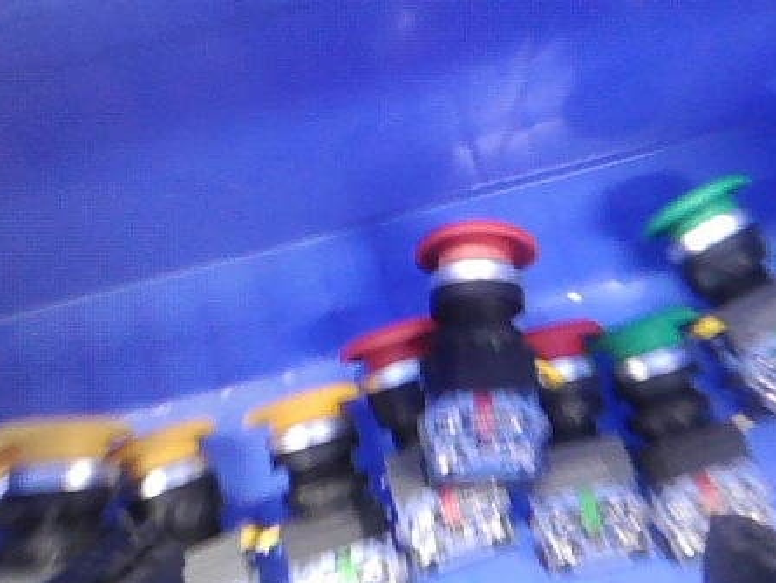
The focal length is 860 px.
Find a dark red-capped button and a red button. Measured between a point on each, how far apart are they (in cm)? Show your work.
Dark red-capped button: pixel (462, 240), depth ≈ 25.5 cm
Red button: pixel (398, 341), depth ≈ 26.7 cm
Difference across the image ≈ 3.5 cm
Depth difference = 26.7 - 25.5 = 1.2 cm
Total distance = √(difference across the image² + depth difference²) = √(3.5² + 1.2²) = 3.7 cm
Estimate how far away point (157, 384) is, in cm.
29.2
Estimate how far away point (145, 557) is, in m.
0.103
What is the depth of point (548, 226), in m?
0.309
